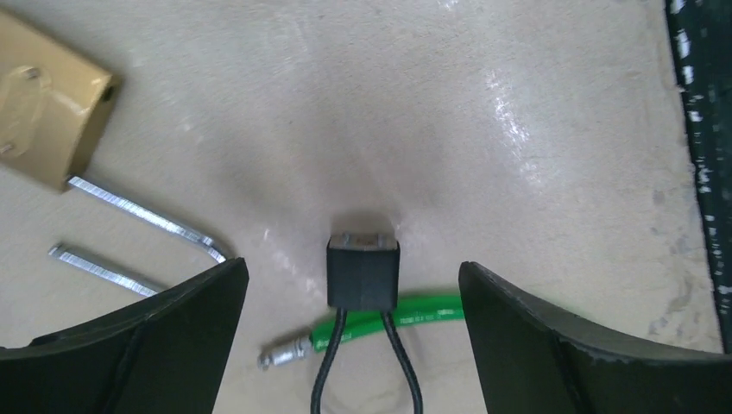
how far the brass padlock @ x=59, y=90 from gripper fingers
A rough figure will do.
It measures 127mm.
